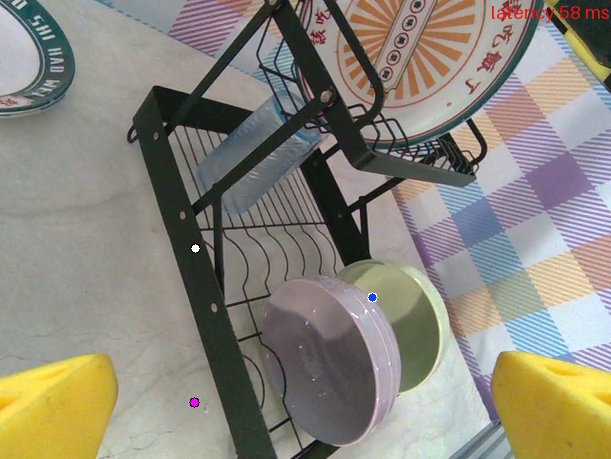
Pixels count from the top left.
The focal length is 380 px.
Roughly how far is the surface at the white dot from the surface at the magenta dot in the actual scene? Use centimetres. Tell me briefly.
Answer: About 14.0cm.
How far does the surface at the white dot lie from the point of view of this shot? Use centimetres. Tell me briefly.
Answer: Around 34.8cm.
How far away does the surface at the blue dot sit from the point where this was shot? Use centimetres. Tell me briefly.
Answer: Approximately 48.1cm.
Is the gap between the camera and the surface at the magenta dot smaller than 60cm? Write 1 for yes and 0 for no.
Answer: 1
